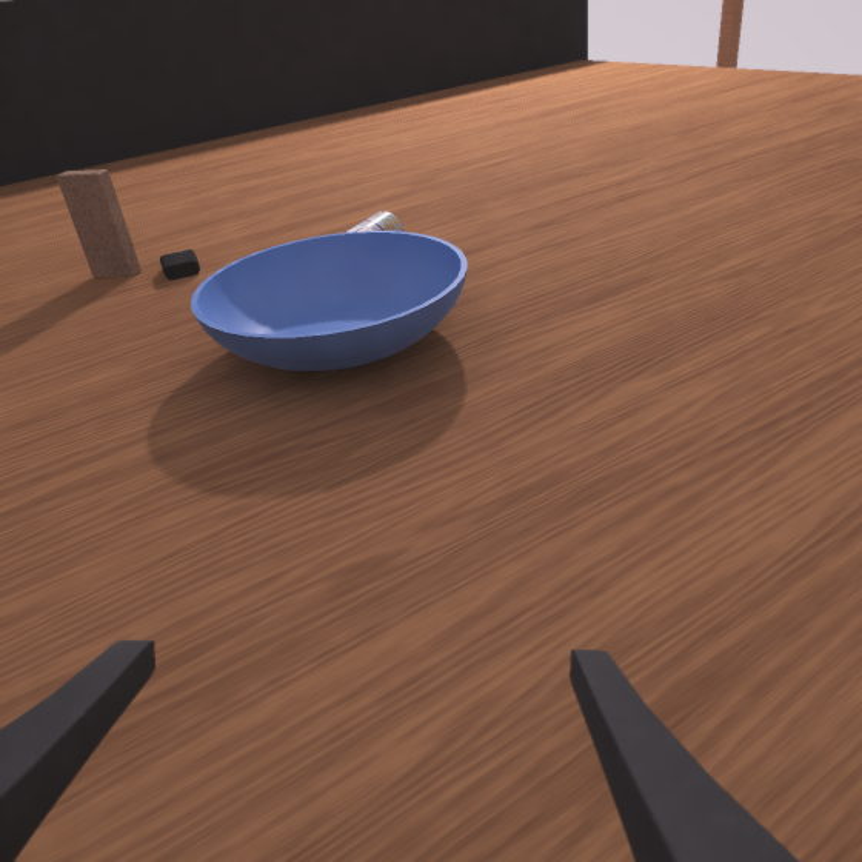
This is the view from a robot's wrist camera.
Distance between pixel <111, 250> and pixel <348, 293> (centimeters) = 18.9
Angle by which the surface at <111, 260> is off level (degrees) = 90
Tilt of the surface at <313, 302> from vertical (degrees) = 63
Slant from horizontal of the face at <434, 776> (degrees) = 0
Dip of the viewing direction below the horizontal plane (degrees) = 33
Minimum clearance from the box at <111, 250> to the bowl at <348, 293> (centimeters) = 13.6
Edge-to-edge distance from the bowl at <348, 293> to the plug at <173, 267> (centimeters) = 9.9
